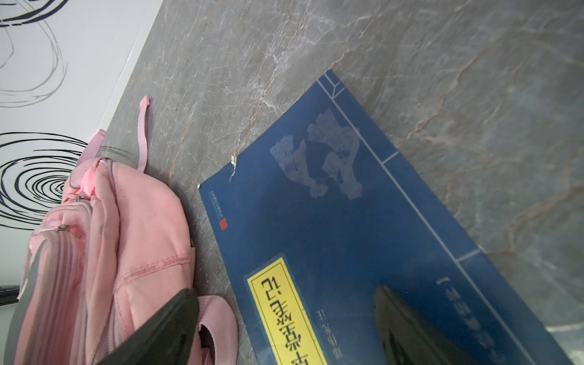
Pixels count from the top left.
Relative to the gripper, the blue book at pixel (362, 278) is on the right.
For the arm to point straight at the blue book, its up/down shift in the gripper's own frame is 0.2 cm up.
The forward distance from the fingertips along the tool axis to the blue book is 0.8 cm.
